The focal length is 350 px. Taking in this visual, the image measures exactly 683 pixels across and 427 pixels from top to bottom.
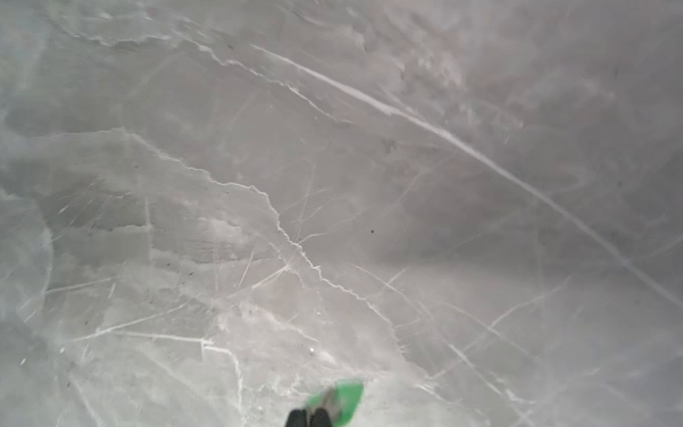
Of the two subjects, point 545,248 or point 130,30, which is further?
point 130,30

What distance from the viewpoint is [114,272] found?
0.254m

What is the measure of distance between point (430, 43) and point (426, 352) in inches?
7.31

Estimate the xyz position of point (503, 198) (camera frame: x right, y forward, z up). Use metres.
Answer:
(0.094, 0.218, 0.008)

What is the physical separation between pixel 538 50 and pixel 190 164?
24.3 cm

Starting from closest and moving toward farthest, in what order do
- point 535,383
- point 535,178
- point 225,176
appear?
1. point 535,383
2. point 535,178
3. point 225,176

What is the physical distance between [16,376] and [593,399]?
393mm

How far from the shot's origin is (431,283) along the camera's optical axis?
0.215m

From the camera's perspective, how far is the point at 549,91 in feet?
0.740

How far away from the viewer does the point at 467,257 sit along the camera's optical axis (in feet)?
0.703

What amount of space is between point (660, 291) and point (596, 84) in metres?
0.112

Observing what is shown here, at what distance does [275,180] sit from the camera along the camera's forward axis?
24.5 cm

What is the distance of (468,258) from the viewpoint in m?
0.214

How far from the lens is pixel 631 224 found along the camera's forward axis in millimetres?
204

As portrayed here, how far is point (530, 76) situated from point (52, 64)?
398mm

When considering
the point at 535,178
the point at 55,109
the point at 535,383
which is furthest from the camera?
the point at 55,109

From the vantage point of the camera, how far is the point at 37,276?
0.874 feet

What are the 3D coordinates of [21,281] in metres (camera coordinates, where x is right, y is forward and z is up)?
(-0.270, 0.269, -0.053)

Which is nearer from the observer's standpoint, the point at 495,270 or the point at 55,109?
the point at 495,270

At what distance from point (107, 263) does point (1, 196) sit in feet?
0.460

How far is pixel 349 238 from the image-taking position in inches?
8.98

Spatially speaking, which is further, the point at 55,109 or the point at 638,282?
the point at 55,109

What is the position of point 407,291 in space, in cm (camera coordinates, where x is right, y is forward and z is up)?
(3.9, 21.6, -4.4)
